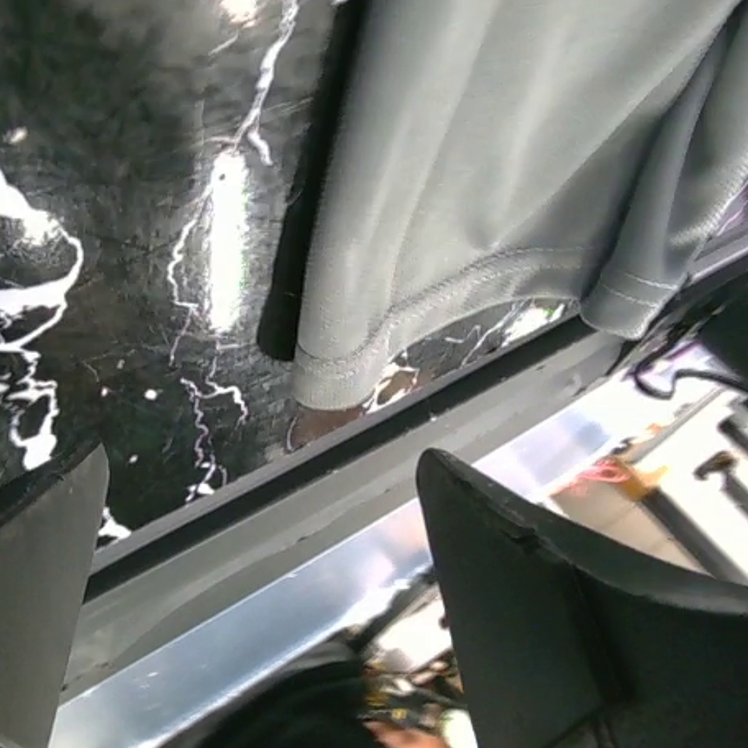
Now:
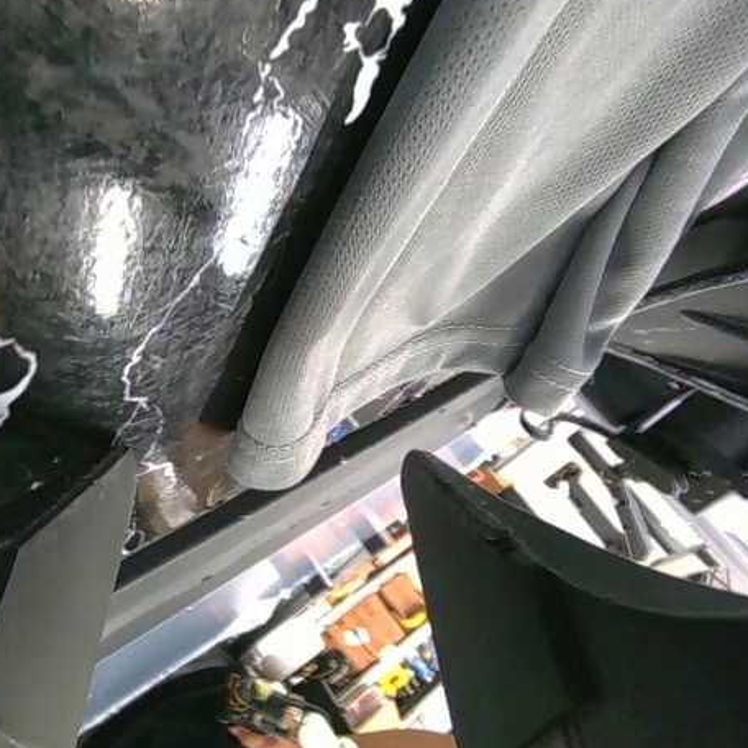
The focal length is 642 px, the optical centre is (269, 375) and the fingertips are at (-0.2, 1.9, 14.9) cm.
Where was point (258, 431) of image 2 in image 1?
[310, 343]
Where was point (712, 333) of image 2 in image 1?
out of view
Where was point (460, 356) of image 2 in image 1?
[531, 283]
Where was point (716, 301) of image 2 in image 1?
out of view
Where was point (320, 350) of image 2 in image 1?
[362, 257]
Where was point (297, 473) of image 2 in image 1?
[357, 390]
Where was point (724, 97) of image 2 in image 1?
out of view
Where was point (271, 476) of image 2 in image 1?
[330, 393]
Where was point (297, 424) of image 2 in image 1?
[349, 335]
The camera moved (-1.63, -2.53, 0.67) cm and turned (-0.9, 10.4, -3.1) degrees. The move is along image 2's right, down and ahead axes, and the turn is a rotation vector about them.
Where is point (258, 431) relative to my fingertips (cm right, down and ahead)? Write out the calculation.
In image 1: (310, 343)
Lens distortion: small
Without the rotation = (310, 343) rotated by (0.9, -10.4, 3.1) degrees = (195, 332)
Shift in y = 332 - 431 = -99 px
Pixels from centre = 332 - 375 = -43 px
Depth = (focal length * move down - pixels from centre * move ahead) / shift = (642 * (-2.53) - (-43) * 0.67) / (-99) = (-1624.26 - (-28.81)) / (-99) = -1595.45 / (-99) = 16.1 cm
Right of the camera = (x - centre x) * depth / focal length = (258 - 269) * 16.1 / 642 = -0.3 cm
Down from the camera = (y - centre y) * depth / focal length = (431 - 375) * 16.1 / 642 = 1.4 cm
Offset = (right, down, depth) - fingertips = (-0.3, 1.4, 16.1) - (-0.2, 1.9, 14.9) = (-0.1, -0.5, 1.2) cm
Is that point where the fingertips would close? maybe
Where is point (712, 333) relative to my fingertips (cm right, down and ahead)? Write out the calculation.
In image 1: out of view, so can't triangulate
Depth ≈ 24.5 cm
Right of the camera ≈ 17.1 cm
Down from the camera ≈ -1.6 cm
Offset = (right, down, depth) - fingertips = (17.1, -1.6, 24.5) - (-0.2, 1.9, 14.9) = (17.3, -3.5, 9.6) cm
Is that point where the fingertips would close? no
